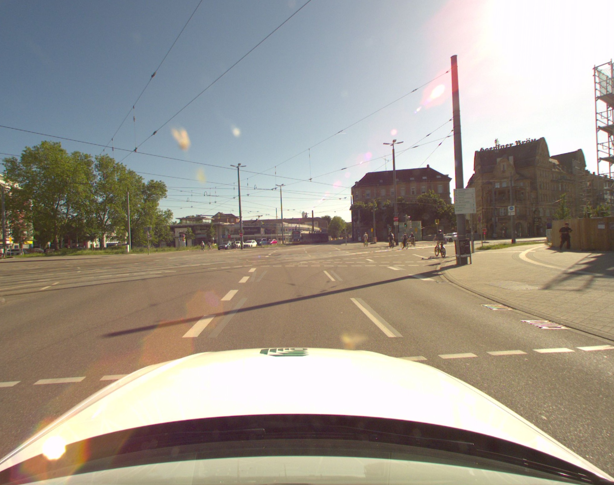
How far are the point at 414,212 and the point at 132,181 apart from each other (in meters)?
65.5

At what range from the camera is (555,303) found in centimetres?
695

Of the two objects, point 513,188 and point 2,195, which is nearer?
point 2,195

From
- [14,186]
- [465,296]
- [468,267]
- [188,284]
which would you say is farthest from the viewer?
[14,186]

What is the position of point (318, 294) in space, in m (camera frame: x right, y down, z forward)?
(0.27, 1.45, 8.24)

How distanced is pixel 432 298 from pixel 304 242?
214 feet

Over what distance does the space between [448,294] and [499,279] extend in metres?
3.14

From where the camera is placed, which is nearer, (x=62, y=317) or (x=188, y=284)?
(x=62, y=317)

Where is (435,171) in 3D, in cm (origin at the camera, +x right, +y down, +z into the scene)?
(3426, -1917, 8262)

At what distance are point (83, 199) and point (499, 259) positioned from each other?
58.4m

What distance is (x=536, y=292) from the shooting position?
8.16m

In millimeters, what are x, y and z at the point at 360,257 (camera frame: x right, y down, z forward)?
(3694, 1025, 21122)

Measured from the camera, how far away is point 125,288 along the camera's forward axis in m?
9.26

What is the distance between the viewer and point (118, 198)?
5368 cm

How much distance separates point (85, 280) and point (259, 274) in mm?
7306

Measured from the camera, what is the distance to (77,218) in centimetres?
5773

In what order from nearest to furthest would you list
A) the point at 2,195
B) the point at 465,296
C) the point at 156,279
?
the point at 465,296 → the point at 156,279 → the point at 2,195

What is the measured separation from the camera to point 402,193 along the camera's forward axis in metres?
81.9

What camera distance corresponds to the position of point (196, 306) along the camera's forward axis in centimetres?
681

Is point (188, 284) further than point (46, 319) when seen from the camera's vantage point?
Yes

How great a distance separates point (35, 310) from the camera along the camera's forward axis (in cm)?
629

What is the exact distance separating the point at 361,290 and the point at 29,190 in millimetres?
61151

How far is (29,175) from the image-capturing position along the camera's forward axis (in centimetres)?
4482
